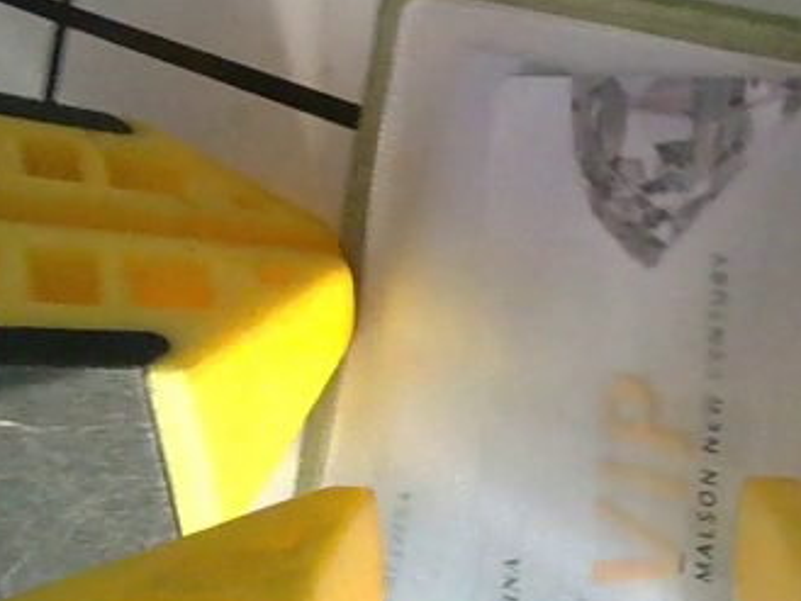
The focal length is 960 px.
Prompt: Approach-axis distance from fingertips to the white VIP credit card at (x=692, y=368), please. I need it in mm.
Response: 24 mm

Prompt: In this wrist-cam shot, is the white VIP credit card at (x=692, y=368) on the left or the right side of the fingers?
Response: Right

